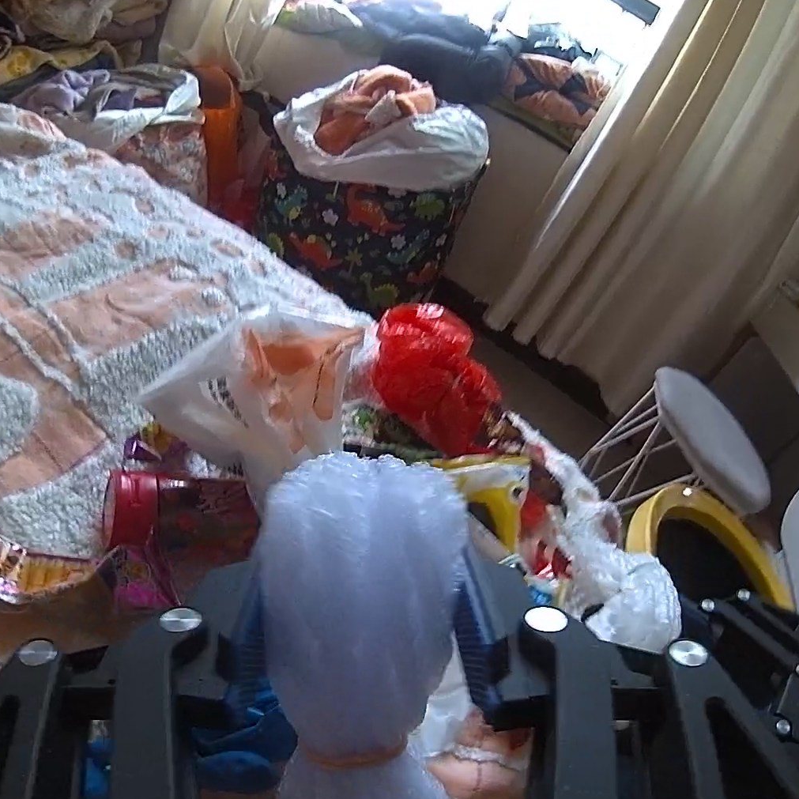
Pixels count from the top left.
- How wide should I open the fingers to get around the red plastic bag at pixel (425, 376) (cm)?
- 8.4 centimeters
